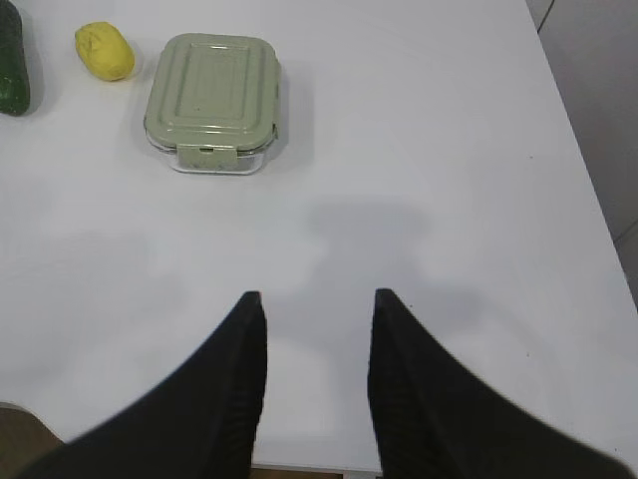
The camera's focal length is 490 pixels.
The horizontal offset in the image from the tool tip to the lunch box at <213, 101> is 7.9 centimeters left.
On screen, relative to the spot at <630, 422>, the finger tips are higher.
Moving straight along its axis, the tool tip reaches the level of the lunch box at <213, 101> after 31.1 centimeters.
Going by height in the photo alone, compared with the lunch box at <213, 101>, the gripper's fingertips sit lower.
